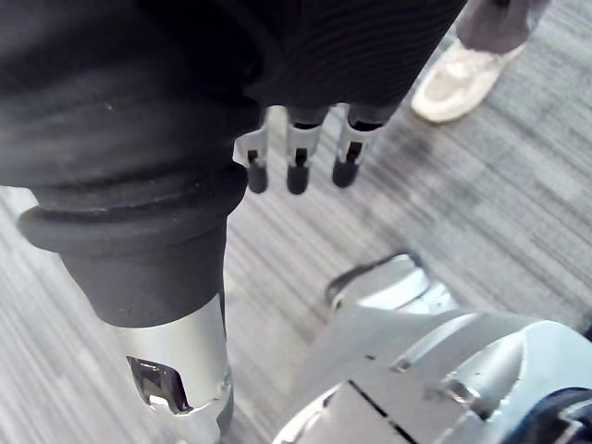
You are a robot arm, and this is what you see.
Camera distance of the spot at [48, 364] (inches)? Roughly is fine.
30

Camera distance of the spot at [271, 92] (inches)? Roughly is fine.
3

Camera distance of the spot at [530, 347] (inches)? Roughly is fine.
7

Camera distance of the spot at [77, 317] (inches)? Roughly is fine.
30

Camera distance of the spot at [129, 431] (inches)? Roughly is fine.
27

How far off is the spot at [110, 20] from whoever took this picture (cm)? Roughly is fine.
4

